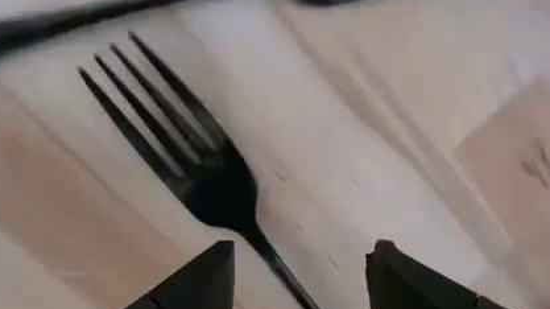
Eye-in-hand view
Need depth of the surface at x=220, y=225 from the camera. Measure in cm.
15cm
Give the depth of the surface at x=522, y=111 relative to the camera. Measure in cm.
17cm
The surface at x=100, y=77 is how far from the camera, in cm?
13cm
Report the depth value at the surface at x=517, y=211. Measure in cm.
17cm
Range to the surface at x=168, y=143, in cm?
14cm
Estimate the camera's range to the surface at x=371, y=98. Measure in cm.
15cm
Work out how far the surface at x=123, y=91 is from the camera's viewpoint. Measure in cm.
13cm
